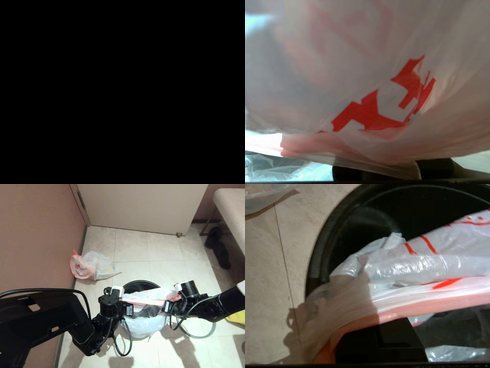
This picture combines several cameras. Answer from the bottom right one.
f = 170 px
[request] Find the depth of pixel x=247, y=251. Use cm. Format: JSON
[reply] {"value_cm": 42}
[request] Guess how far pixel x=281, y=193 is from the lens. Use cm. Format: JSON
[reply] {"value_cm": 44}
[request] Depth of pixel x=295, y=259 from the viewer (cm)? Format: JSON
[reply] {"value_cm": 44}
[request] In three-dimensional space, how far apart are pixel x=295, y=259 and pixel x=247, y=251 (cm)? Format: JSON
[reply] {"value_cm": 13}
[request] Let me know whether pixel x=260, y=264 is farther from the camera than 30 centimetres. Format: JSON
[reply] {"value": true}
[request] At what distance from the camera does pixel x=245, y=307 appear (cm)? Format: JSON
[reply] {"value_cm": 39}
